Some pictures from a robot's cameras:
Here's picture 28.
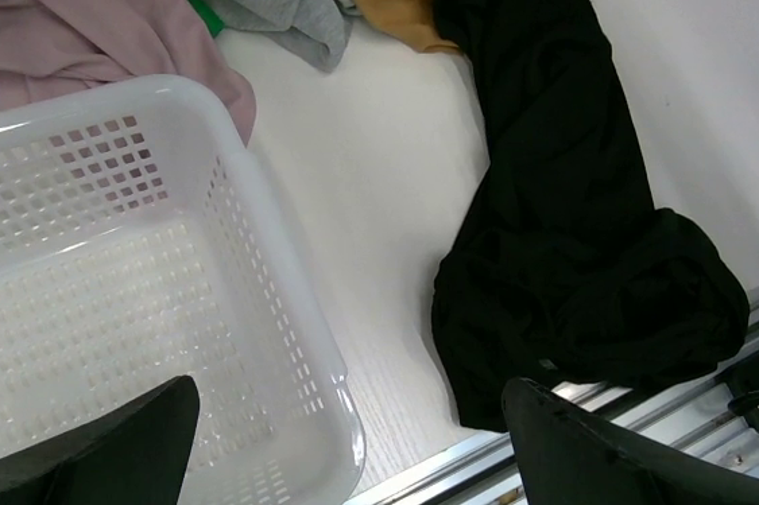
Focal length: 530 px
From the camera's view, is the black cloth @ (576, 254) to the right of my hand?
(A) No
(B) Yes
B
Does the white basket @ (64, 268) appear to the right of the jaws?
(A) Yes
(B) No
B
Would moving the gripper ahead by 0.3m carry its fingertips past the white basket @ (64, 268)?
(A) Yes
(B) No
A
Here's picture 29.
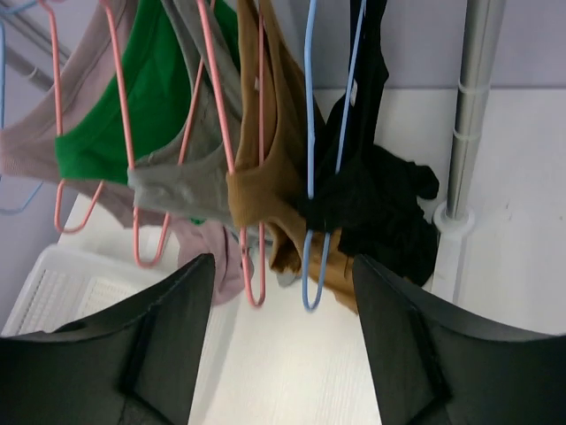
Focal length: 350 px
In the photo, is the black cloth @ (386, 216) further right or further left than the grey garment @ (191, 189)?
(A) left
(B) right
B
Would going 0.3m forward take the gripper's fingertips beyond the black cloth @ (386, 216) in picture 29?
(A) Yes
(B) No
A
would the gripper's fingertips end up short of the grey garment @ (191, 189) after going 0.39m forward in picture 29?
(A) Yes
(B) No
B
